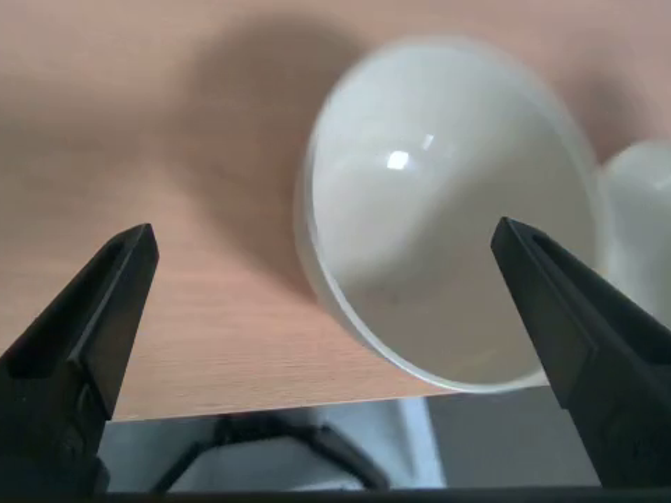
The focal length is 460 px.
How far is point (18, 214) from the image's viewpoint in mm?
159

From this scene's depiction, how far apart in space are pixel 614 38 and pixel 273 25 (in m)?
0.280

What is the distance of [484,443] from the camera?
0.856 meters

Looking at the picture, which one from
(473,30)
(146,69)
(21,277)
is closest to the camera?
(21,277)

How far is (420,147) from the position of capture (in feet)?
0.771

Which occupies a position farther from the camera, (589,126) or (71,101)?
(589,126)

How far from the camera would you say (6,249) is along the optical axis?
15.5 cm

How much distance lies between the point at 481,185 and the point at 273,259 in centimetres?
11.4

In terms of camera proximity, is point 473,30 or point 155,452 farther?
point 155,452

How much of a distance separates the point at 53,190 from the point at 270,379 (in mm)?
116

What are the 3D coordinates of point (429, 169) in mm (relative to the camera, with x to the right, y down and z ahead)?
(48, -42, 241)

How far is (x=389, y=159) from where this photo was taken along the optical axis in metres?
0.233

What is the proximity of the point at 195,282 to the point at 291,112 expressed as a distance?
0.096 m

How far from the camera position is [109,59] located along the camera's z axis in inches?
7.45

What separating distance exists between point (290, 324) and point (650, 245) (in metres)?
0.258

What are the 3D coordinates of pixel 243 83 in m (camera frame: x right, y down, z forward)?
(-0.044, -0.080, 0.215)

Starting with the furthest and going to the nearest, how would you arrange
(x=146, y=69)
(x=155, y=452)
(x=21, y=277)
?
(x=155, y=452), (x=146, y=69), (x=21, y=277)

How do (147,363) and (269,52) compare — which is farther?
(269,52)

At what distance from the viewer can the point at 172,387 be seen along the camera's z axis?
18.0 centimetres

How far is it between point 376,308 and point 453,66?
0.109 metres

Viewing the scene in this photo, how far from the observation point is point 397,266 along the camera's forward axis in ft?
0.746

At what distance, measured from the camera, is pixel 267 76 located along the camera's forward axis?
22.2 cm

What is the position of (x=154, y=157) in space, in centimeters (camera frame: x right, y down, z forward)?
(-7.6, -4.0, 18.7)
